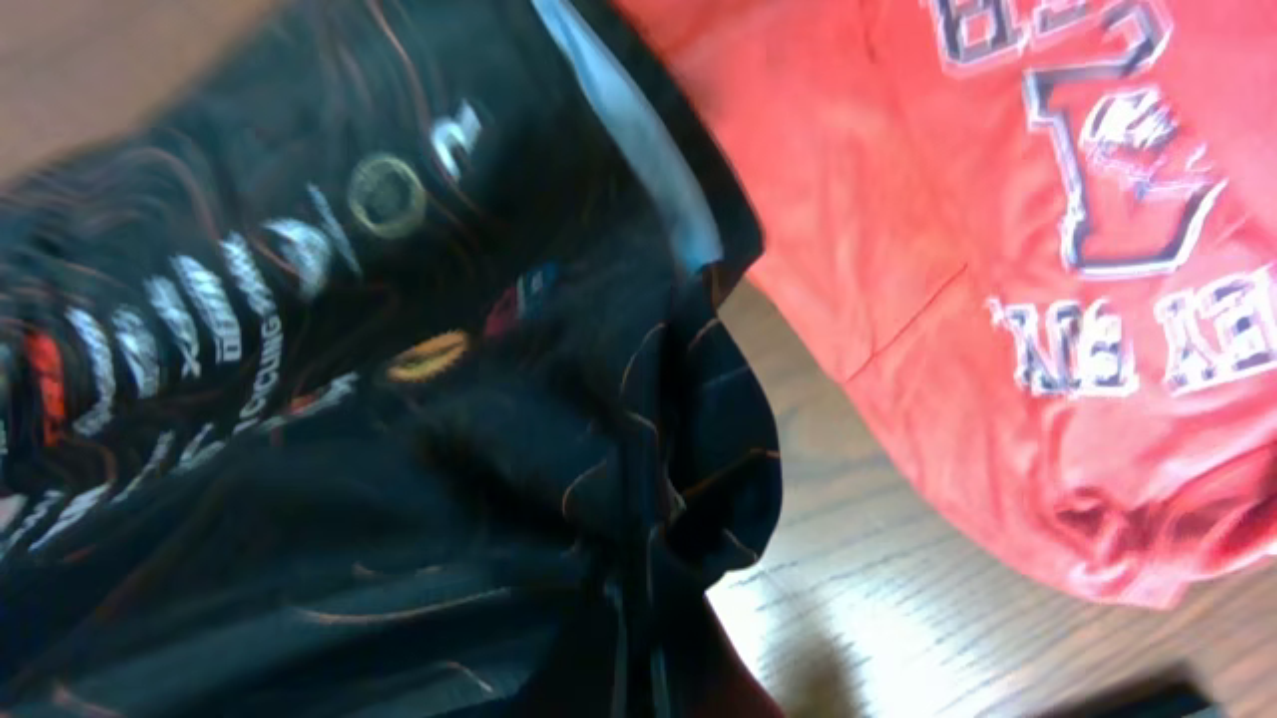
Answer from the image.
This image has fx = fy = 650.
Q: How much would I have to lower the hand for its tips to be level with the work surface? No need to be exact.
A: The tips are 25 centimeters up.
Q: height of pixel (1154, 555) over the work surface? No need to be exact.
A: Its height is 2 centimeters.
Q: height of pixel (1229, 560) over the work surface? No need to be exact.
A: It's 2 centimeters up.
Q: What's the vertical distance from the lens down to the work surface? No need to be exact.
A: It's 34 centimeters up.
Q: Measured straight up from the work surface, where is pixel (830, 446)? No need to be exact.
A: It's 0 centimeters up.
